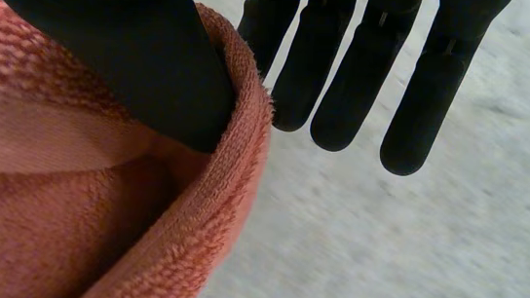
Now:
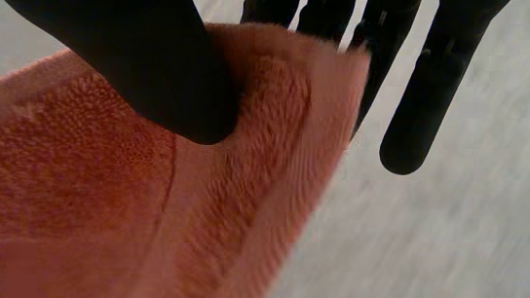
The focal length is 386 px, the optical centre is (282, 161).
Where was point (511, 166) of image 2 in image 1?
out of view
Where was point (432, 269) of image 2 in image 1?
out of view
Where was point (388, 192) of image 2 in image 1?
out of view
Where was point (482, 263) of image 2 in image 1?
out of view
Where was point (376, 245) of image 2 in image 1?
out of view
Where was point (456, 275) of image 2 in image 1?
out of view
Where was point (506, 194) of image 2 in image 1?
out of view
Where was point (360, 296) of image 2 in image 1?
out of view
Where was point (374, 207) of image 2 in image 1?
out of view
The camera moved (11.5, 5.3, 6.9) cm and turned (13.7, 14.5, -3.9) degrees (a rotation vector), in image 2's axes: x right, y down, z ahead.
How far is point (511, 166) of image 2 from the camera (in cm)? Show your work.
Match in image 1: out of view, so can't triangulate
Depth: about 54.5 cm
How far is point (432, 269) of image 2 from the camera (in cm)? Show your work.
Match in image 1: out of view, so can't triangulate
Depth: about 49.4 cm
